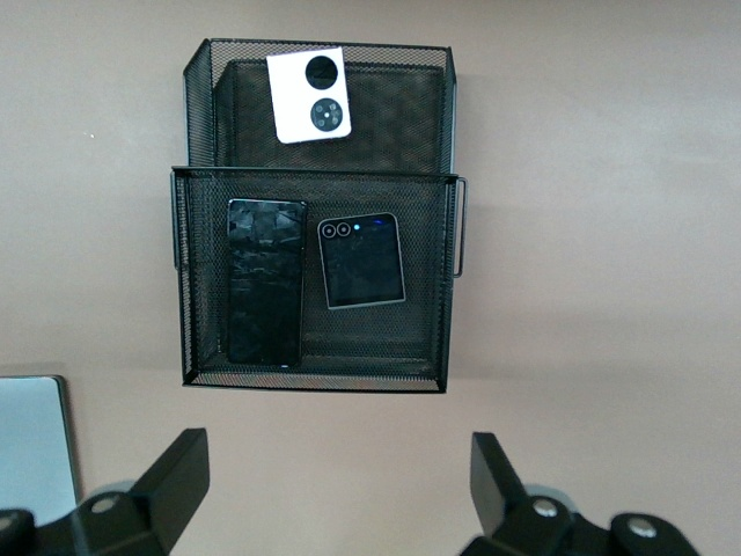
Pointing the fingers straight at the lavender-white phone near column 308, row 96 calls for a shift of five centimetres to the left and twenty-one centimetres up.
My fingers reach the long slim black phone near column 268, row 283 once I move eight centimetres to the left, three centimetres up and twenty-five centimetres forward.
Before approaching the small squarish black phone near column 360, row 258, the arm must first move zero centimetres to the right and five centimetres up.
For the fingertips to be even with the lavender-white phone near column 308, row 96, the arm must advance thirty centimetres.
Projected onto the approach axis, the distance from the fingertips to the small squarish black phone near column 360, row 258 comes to twenty-five centimetres.
